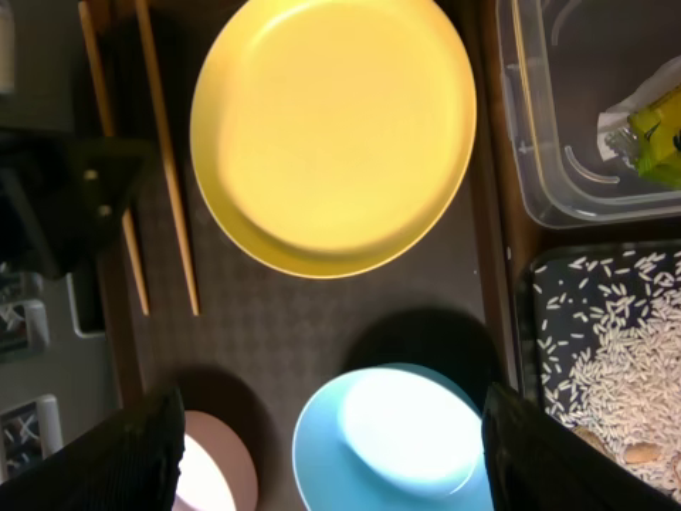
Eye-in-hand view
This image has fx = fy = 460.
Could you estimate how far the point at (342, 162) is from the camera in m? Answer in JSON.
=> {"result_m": 0.291}
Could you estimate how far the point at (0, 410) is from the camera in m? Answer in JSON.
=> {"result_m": 0.296}
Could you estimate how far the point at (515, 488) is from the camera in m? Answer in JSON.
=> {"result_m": 0.083}
